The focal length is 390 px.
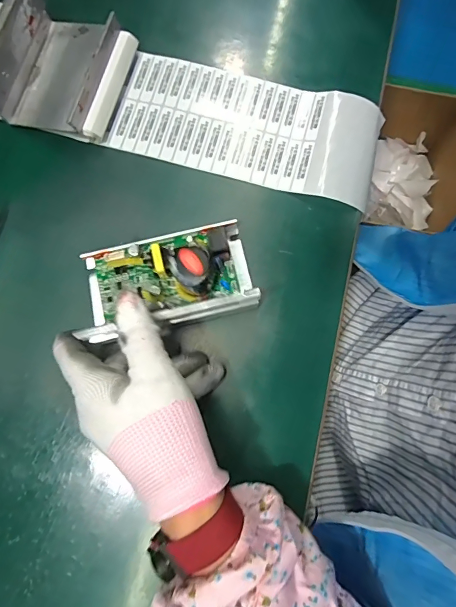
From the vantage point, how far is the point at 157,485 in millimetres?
218

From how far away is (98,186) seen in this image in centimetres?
34.4

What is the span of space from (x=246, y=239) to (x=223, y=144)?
92mm

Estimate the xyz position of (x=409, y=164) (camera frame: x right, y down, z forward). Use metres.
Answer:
(0.457, -0.350, 0.968)

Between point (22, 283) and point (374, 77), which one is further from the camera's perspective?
point (374, 77)

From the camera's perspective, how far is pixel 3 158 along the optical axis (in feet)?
1.150

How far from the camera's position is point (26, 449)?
30.5cm

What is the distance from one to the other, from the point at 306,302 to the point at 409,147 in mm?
916

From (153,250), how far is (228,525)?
190mm

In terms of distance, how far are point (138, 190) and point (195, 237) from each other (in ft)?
0.243

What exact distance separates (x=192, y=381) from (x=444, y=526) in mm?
186

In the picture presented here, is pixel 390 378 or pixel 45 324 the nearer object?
pixel 45 324

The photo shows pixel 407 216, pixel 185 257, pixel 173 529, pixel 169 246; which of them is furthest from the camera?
pixel 407 216

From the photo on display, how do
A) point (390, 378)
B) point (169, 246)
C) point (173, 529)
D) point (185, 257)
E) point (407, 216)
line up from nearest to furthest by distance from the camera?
point (173, 529) < point (185, 257) < point (169, 246) < point (390, 378) < point (407, 216)

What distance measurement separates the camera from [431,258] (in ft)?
1.181

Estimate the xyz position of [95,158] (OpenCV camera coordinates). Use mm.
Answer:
(-119, -131, 349)

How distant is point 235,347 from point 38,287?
17.3 cm

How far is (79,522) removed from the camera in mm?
299

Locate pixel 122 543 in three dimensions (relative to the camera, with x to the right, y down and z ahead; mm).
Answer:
(-78, 179, 297)

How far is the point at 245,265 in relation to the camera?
1.072 feet

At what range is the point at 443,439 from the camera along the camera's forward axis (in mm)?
288

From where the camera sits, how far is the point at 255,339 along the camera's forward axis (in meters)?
0.318

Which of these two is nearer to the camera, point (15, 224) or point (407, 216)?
point (15, 224)
